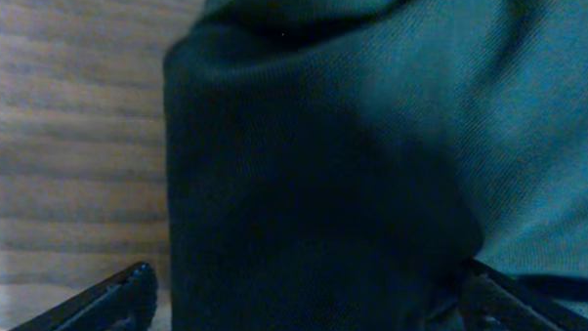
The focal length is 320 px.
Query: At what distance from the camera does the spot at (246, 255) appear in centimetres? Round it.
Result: Approximately 9 cm.
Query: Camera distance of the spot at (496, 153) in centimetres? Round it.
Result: Approximately 10 cm.
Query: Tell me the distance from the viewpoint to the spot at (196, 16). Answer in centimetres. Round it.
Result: Approximately 10 cm.
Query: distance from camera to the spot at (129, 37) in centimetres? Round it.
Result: Approximately 10 cm.
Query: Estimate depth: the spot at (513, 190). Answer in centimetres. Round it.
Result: Approximately 10 cm.
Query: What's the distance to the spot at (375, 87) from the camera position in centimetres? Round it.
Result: Approximately 9 cm.
